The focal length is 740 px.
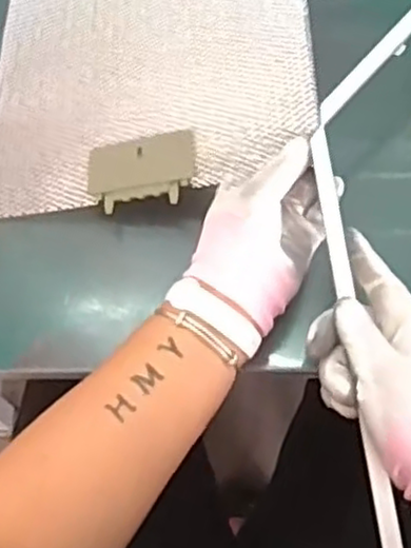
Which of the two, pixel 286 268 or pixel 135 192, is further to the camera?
pixel 135 192

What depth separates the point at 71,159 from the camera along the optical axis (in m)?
0.578

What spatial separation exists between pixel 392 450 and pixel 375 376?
1.61 inches

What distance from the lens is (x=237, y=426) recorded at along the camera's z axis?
4.245 ft

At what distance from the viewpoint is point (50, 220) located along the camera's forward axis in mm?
580

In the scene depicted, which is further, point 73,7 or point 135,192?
point 73,7

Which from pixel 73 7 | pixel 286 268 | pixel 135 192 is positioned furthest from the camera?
pixel 73 7

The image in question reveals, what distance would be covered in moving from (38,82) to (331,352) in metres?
0.338

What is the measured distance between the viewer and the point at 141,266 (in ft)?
1.935

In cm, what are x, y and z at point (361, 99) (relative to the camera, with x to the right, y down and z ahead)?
(25.5, -28.6, 118.5)

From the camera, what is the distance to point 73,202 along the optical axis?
0.566 meters

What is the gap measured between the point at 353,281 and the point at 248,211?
0.271ft

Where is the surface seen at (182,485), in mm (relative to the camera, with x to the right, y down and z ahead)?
(-23, 206, 769)

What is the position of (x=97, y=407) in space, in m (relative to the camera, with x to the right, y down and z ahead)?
(-0.064, 0.077, 0.448)

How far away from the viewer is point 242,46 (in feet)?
1.869

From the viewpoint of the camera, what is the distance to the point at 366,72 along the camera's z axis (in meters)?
0.524

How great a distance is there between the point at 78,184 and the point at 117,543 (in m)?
0.257

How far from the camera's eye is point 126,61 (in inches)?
23.79

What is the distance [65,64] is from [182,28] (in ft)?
0.351

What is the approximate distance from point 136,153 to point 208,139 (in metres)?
0.057

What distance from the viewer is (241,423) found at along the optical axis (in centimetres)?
129.2

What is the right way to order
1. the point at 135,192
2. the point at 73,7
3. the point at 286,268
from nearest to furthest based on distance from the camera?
the point at 286,268, the point at 135,192, the point at 73,7
